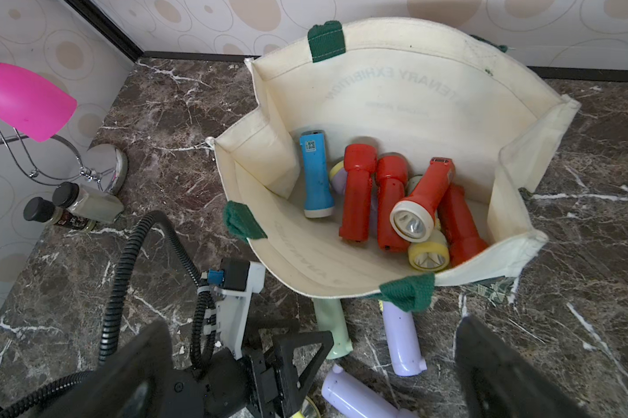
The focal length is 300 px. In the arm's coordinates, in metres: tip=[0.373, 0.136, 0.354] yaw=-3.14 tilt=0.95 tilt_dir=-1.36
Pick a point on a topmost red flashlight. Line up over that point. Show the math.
Topmost red flashlight: pixel (412, 215)
Spot straight below the gripper: (385, 327)
Offset right in the picture: about 0.046 m
Offset up in the picture: about 0.106 m
Picture right, in the arm's axes = (cos(yaw), sin(yaw)) = (cos(-3.14), sin(-3.14)) = (-1.000, -0.002)
Picture up, in the arm's axes = (-sin(yaw), cos(yaw)) = (0.002, -1.000)
Move = offset right * picture right + offset up * picture up = 0.046 * (-1.000, -0.002) + 0.106 * (0.002, -1.000) = (-0.046, -0.106) m
Goal = tip + move = (0.373, 0.136) + (-0.046, -0.106) = (0.327, 0.030) m
Distance to move = sqrt((-0.046)^2 + (-0.106)^2) = 0.116 m
Already lined up (within 0.02 m)? 0.116 >= 0.02, so no
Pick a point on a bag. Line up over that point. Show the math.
Bag: pixel (400, 83)
Spot straight below the gripper: (385, 327)
Offset right in the picture: about 0.049 m
Offset up in the picture: about 0.237 m
Picture right, in the arm's axes = (cos(yaw), sin(yaw)) = (cos(-3.14), sin(-3.14)) = (-1.000, -0.002)
Picture up, in the arm's axes = (-sin(yaw), cos(yaw)) = (0.002, -1.000)
Move = offset right * picture right + offset up * picture up = 0.049 * (-1.000, -0.002) + 0.237 * (0.002, -1.000) = (-0.049, -0.237) m
Goal = tip + move = (0.373, 0.136) + (-0.049, -0.237) = (0.324, -0.101) m
Distance to move = sqrt((-0.049)^2 + (-0.237)^2) = 0.242 m
Already lined up (within 0.02 m)? 0.242 >= 0.02, so no
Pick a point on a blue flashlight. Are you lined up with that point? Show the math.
Blue flashlight: pixel (312, 139)
Spot straight below the gripper: (385, 327)
Offset right in the picture: about -0.077 m
Offset up in the picture: about 0.226 m
Picture right, in the arm's axes = (cos(yaw), sin(yaw)) = (cos(-3.14), sin(-3.14)) = (-1.000, -0.002)
Picture up, in the arm's axes = (-sin(yaw), cos(yaw)) = (0.002, -1.000)
Move = offset right * picture right + offset up * picture up = -0.077 * (-1.000, -0.002) + 0.226 * (0.002, -1.000) = (0.077, -0.226) m
Goal = tip + move = (0.373, 0.136) + (0.077, -0.226) = (0.450, -0.090) m
Distance to move = sqrt(0.077^2 + (-0.226)^2) = 0.239 m
Lined up (within 0.02 m)? 0.239 >= 0.02, so no
